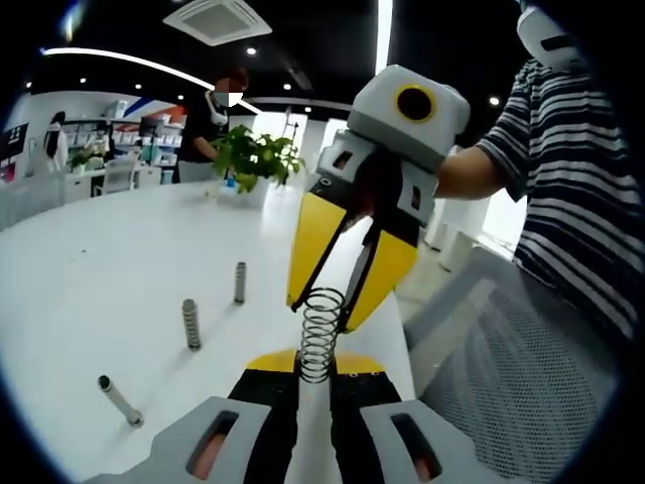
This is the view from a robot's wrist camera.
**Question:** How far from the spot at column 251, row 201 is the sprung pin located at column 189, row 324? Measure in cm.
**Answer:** Estimated: 68.5 cm.

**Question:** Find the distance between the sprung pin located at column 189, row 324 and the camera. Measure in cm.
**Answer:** Around 16.0 cm.

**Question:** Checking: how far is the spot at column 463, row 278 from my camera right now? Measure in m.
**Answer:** Maybe 0.251 m.

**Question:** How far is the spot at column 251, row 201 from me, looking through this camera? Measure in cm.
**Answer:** About 78.0 cm.

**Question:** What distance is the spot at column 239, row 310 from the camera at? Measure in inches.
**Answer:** The spot at column 239, row 310 sits about 9.9 in away.

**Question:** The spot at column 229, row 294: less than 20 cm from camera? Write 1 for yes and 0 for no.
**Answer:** 0

